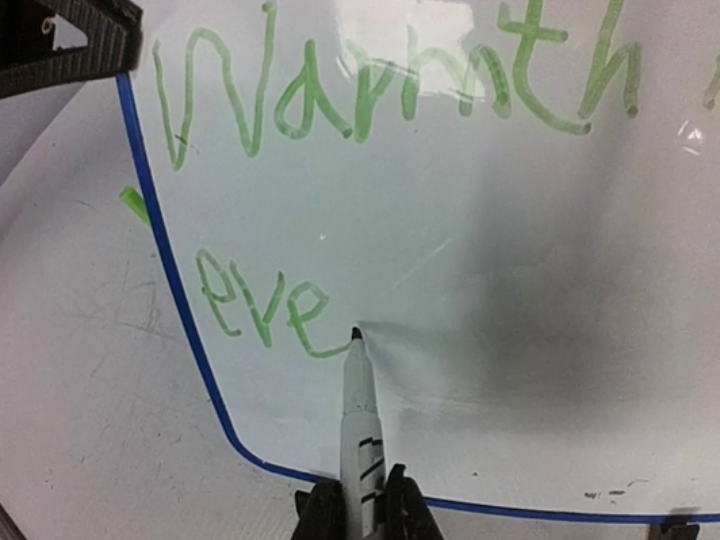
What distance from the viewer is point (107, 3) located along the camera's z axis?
0.107 meters

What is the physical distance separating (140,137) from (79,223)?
0.299 metres

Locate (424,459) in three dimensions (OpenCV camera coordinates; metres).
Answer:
(0.025, 0.072, 0.168)

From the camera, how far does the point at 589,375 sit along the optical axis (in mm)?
128

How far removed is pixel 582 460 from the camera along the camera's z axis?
14.6cm

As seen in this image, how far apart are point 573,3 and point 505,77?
0.078ft

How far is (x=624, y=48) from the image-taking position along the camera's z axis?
84 mm

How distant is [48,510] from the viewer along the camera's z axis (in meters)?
0.239

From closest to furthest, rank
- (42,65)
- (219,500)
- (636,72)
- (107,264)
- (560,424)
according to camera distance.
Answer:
(636,72), (42,65), (560,424), (219,500), (107,264)

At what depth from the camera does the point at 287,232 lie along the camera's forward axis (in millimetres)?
135

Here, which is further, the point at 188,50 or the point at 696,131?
the point at 188,50

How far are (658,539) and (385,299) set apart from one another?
159mm

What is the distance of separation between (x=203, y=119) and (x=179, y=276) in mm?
60

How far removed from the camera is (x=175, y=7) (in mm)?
109

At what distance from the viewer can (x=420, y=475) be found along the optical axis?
0.174m

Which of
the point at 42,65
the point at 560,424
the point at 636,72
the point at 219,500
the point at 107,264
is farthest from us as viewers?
the point at 107,264

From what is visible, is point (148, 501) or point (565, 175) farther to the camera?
point (148, 501)

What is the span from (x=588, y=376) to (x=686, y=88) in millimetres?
87

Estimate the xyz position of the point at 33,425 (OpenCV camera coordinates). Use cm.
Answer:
(-24.2, 11.6, 27.5)

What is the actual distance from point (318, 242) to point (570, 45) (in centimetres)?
8.5

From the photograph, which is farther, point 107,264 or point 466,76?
point 107,264

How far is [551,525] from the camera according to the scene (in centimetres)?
18.0

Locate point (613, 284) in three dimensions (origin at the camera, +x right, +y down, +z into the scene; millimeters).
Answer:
(68, 4, 113)
